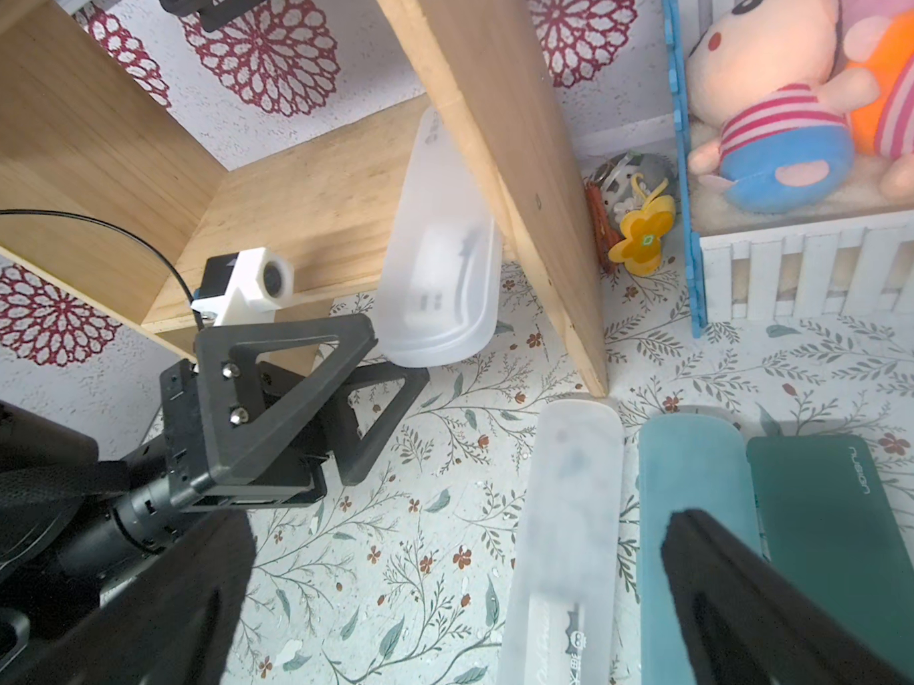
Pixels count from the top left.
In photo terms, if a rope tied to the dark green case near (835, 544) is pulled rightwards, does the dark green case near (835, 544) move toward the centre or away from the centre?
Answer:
away from the centre
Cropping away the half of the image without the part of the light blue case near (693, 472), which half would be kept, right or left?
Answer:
right
